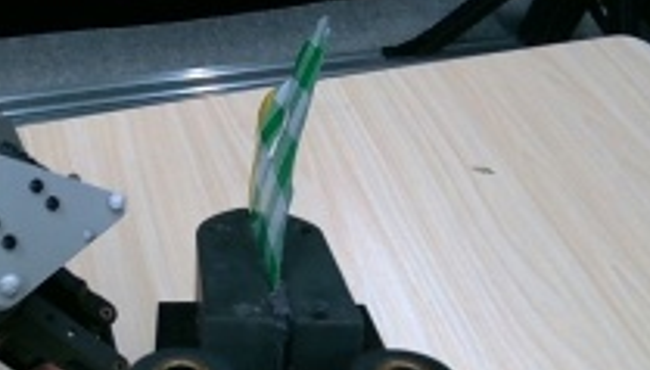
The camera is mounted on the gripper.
Judging by depth only, is the spot at pixel <505, 185> nearer to the viewer than the spot at pixel <384, 7>? Write 1 for yes and 0 for no. Answer: 1
Where along the depth axis is the spot at pixel <620, 20>, counting from the camera? Answer: Around 1.50 m
Looking at this photo, what's the depth of the spot at pixel <468, 4>? Answer: Around 1.52 m
How far off is the spot at pixel <614, 1> from whoever took this picture? Answer: Around 1.50 m
Next: the spot at pixel <315, 318> or the spot at pixel <85, 45>, which is closer to the camera? Answer: The spot at pixel <315, 318>
